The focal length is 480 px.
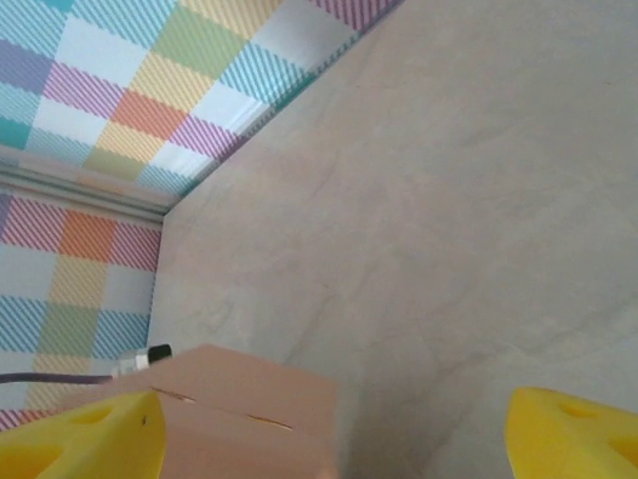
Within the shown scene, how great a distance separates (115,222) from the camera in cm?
93.0

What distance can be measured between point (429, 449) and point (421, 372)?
5.0 cm

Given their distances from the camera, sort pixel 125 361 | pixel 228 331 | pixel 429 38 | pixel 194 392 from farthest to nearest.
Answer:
pixel 228 331, pixel 429 38, pixel 125 361, pixel 194 392

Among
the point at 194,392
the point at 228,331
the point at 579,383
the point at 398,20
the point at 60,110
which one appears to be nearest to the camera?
the point at 194,392

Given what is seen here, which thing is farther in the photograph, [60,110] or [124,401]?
[60,110]

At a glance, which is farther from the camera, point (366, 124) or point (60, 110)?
point (60, 110)

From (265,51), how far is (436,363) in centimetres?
41.0

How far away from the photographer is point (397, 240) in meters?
0.39

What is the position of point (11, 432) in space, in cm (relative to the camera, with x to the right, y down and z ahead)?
(-4.8, 3.0, 7.4)

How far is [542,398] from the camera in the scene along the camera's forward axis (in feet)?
0.27

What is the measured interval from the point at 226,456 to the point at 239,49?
1.619 feet

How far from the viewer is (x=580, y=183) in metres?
0.27

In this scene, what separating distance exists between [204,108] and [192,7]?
0.17m

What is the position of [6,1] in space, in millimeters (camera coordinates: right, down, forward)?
(-333, -254, 506)

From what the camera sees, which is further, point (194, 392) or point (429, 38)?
point (429, 38)

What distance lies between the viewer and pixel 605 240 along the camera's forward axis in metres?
0.25

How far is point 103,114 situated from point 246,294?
0.35 metres

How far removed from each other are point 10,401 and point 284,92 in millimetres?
636

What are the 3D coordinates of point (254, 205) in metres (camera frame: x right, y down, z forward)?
(-0.084, -0.044, 0.618)

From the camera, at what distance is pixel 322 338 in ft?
1.44

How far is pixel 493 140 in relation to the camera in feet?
1.09

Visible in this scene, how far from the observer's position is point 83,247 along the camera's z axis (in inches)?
34.67

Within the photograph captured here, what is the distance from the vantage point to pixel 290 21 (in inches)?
20.29
